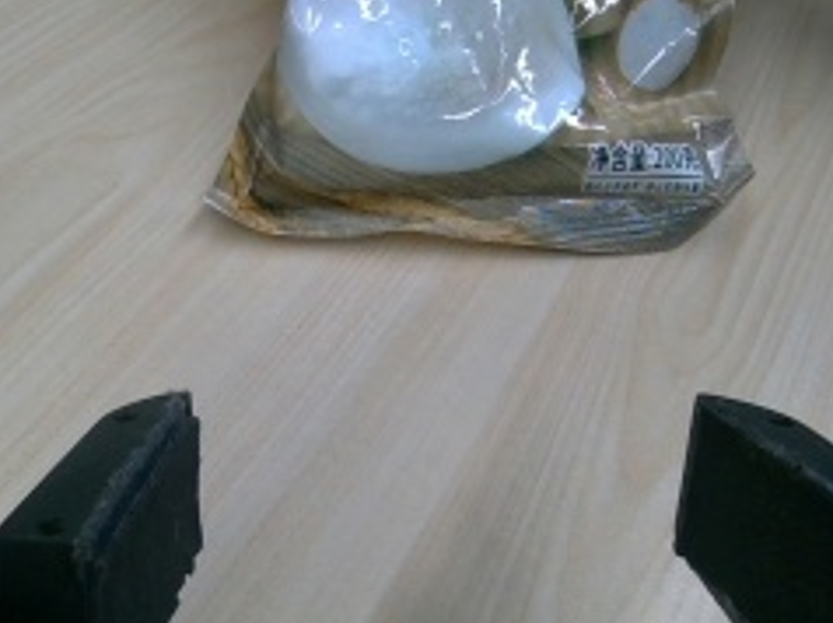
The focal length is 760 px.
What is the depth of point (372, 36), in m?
0.194
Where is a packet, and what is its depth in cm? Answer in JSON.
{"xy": [505, 96], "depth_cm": 19.5}
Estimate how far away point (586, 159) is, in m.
0.200
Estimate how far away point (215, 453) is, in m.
0.172
